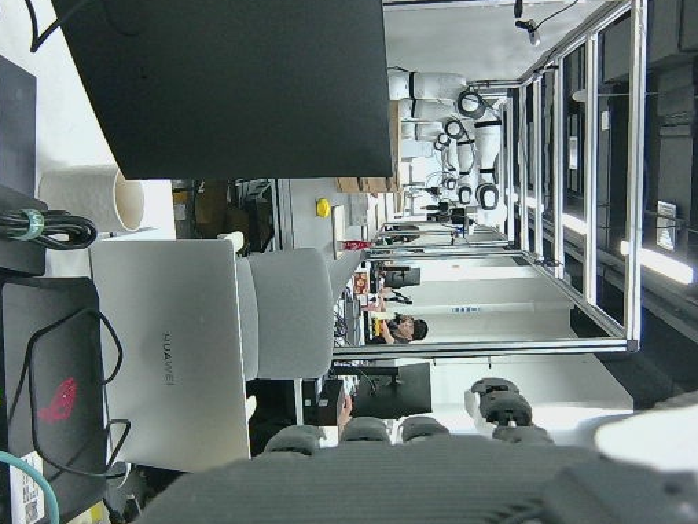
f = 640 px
Please estimate how far the surface at column 312, row 517 lies from the surface at column 408, row 520. A rough figure will do. Say it as you would aloud.
=> Fourteen millimetres
Let me know the depth of the surface at column 408, row 520. A rough figure will do. Say it as you would aloud.
=> Eighty-six millimetres
Is it the surface at column 77, row 377 or the surface at column 72, row 11 that's closer to the camera?
=> The surface at column 72, row 11
How far does the surface at column 289, row 58 lie from the point of view of this shot? A rough figure will do. Say it as you would aloud.
=> Six hundred fifty-three millimetres
What distance separates the surface at column 360, row 98 from the camera? A rough figure will do. Say it as you would aloud.
=> Six hundred seventy-six millimetres
depth check: the surface at column 373, row 52 vs the surface at column 312, row 517, which is farther
=> The surface at column 373, row 52
I'd like to know the distance between the surface at column 289, row 58 and the surface at column 77, row 377. A rough figure will do. Say it as you would aloud.
=> Four hundred thirty-two millimetres
